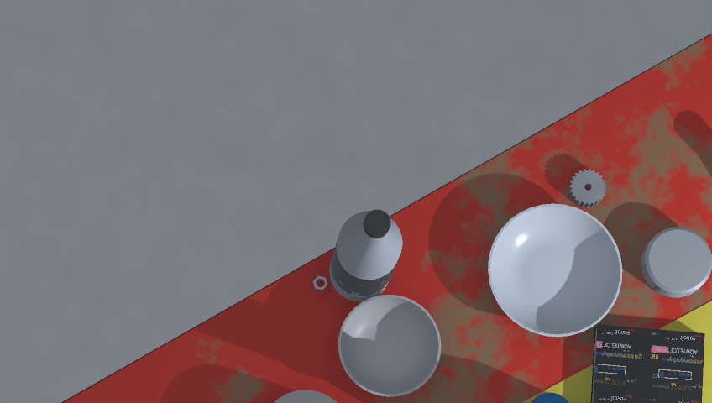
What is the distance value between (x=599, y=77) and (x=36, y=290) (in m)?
0.932

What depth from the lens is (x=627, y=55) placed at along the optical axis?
380.4 centimetres

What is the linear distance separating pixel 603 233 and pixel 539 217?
82 millimetres

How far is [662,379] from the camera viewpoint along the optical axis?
3000 millimetres

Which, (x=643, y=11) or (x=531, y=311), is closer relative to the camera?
(x=531, y=311)

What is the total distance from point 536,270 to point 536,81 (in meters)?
0.797

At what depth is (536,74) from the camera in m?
3.788

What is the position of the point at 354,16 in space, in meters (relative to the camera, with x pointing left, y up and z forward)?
(0.002, 0.289, 3.789)

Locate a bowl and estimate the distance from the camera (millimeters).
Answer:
(390,345), 3007 millimeters

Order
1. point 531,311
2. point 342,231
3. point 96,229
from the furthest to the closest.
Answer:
point 96,229 → point 531,311 → point 342,231

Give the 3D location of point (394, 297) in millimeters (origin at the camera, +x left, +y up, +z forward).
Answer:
(-47, -118, 2985)

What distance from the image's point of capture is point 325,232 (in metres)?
3.712

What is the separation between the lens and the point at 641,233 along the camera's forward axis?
10.046 ft

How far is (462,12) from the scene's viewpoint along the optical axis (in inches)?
149.67

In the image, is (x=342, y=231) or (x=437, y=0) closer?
(x=342, y=231)

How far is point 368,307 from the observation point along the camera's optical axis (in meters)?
2.995

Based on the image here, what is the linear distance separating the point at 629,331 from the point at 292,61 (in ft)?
3.122

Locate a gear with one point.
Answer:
(582, 192)

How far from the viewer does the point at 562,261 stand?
119.83 inches
